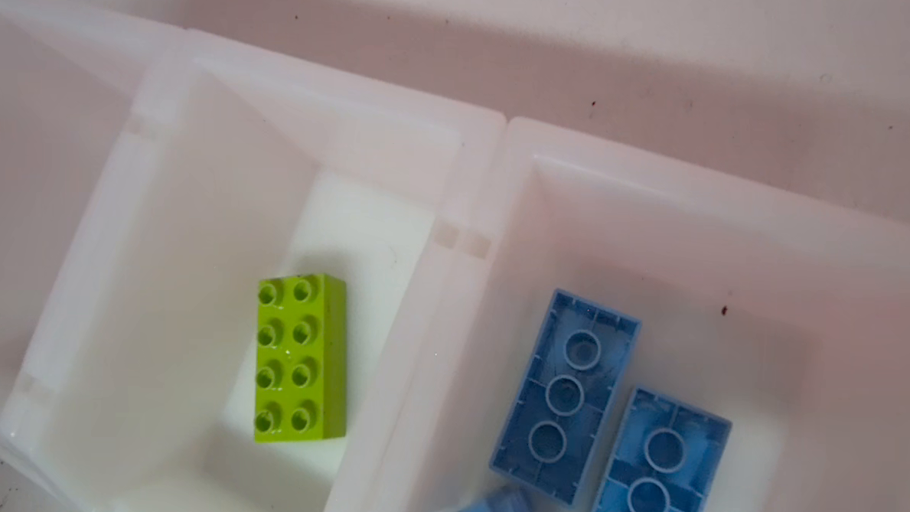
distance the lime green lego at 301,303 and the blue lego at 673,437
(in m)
roughly 0.147 m
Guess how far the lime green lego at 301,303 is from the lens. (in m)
The depth is 0.209 m.
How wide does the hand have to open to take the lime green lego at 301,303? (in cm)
I'd estimate 3.6 cm.
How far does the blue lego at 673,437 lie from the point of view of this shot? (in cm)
16.7 cm from the camera.
